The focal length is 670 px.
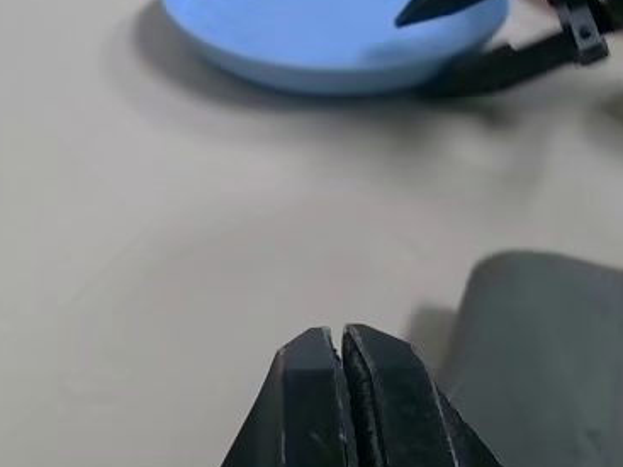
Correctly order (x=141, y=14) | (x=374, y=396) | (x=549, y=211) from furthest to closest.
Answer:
(x=141, y=14) > (x=549, y=211) > (x=374, y=396)

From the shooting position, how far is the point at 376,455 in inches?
2.57

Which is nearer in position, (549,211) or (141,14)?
(549,211)

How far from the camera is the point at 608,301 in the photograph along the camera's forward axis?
0.19 metres

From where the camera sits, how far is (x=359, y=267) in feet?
0.81

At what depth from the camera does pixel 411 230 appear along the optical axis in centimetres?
26.2

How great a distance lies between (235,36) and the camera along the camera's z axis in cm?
36.2

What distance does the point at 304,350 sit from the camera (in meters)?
0.08

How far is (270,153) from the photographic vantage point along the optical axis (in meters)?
0.29

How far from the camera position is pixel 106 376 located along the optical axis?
0.20 metres

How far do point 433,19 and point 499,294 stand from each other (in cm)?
19.1

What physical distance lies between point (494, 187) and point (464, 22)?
0.12 metres

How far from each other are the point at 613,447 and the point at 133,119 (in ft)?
0.79

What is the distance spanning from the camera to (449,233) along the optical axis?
0.858ft

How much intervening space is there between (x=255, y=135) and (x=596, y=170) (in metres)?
0.15

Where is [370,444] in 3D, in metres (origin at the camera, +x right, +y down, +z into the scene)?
(0.006, 0.021, 0.067)

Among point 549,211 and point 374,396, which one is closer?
point 374,396

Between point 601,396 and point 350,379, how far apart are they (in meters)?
0.12

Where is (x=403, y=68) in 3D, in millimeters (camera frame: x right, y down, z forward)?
(42, -75, 315)

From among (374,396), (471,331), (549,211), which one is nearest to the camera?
(374,396)

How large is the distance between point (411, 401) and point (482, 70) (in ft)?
0.90

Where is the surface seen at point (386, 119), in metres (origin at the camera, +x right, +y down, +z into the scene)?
(0.034, -0.052, 0.317)

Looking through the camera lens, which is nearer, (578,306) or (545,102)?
(578,306)
